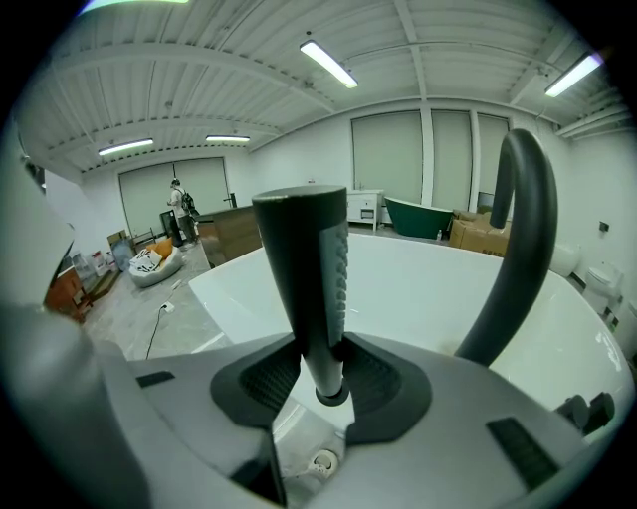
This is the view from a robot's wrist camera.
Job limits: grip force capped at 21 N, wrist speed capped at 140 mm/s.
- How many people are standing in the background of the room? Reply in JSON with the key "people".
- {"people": 1}
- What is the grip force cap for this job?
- 21 N
- What distance separates the point at [284, 154] from the point at [285, 363]? Roughly is fine.
- 17 feet
- How far are the spot seen at [317, 297] and the point at [355, 174] from each other? Roughly is fine.
- 13 feet
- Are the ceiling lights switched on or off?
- The ceiling lights are switched on.
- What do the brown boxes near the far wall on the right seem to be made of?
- They seem to be made of cardboard.
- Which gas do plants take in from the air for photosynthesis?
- Carbon dioxide
